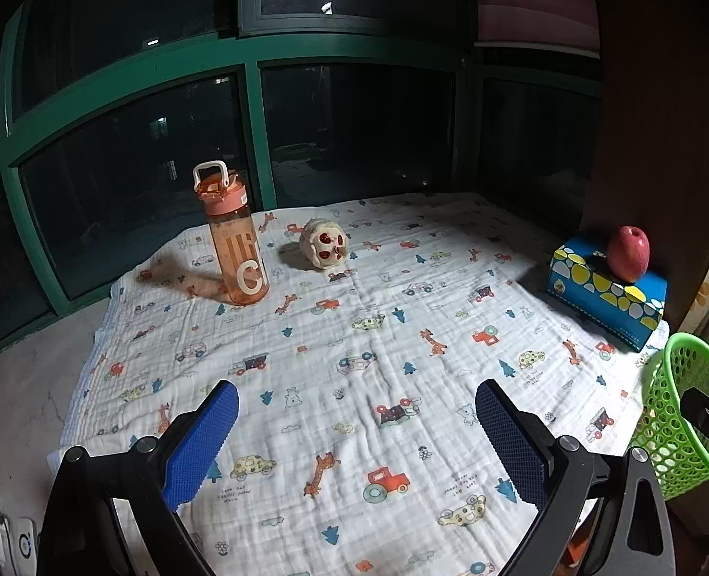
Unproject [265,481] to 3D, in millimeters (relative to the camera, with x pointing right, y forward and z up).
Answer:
(-88, 236, -189)

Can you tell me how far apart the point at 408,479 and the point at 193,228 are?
631 millimetres

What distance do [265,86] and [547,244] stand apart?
0.733 m

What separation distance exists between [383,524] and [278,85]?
0.751 meters

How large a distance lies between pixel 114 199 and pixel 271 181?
0.374 metres

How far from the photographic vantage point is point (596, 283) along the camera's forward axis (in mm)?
348

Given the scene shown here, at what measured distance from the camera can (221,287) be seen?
51.8 cm

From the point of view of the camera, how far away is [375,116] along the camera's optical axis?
0.662 metres

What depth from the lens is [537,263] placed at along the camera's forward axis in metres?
0.529

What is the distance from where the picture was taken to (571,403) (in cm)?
26.9

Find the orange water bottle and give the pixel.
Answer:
(233, 242)

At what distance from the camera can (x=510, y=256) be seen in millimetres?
555

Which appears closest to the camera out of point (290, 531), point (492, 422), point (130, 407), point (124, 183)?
point (492, 422)

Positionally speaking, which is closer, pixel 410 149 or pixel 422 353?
pixel 422 353

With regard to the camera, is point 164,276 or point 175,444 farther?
point 164,276

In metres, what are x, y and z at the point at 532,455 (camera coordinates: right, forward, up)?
(0.050, 0.062, -0.047)

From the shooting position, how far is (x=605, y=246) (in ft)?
1.352

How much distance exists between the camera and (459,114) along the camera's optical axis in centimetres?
74.6
